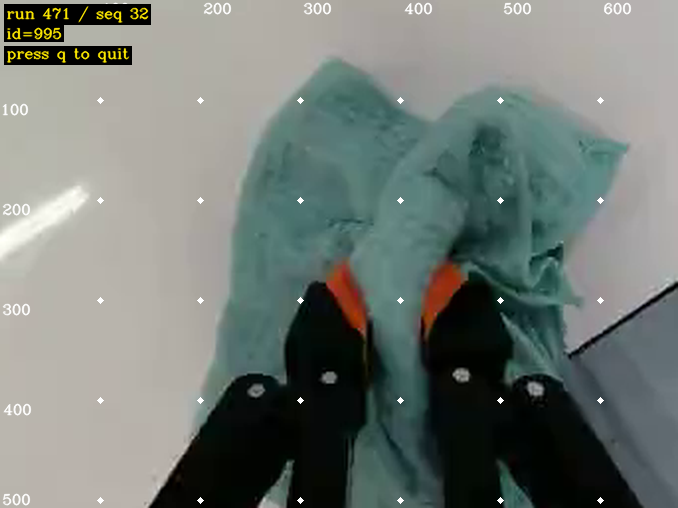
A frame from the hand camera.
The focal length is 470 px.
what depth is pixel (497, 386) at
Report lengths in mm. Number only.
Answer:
129
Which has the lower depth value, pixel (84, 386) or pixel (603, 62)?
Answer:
pixel (603, 62)
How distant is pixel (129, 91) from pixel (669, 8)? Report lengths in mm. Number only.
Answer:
256
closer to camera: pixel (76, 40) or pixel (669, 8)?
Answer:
pixel (669, 8)
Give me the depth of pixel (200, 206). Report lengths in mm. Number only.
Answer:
230
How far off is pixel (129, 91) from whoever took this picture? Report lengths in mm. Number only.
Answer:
233
